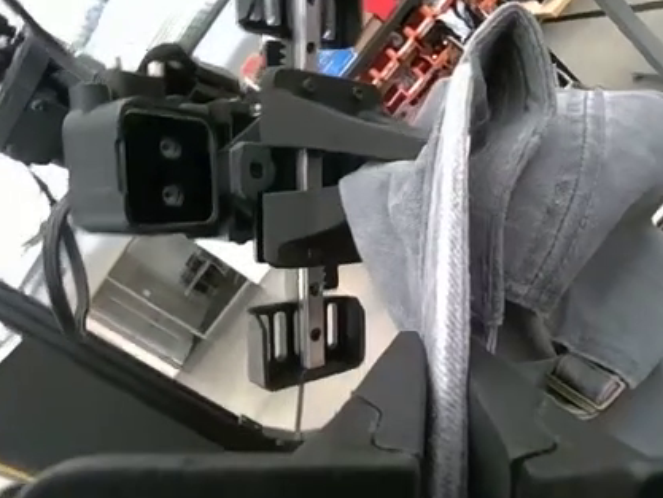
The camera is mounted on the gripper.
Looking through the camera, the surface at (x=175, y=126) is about 204 millimetres away.
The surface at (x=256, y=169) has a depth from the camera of 210 millimetres.
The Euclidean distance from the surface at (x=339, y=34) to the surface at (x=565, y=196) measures 154 millimetres.
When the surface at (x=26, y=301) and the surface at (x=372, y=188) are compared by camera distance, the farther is the surface at (x=26, y=301).
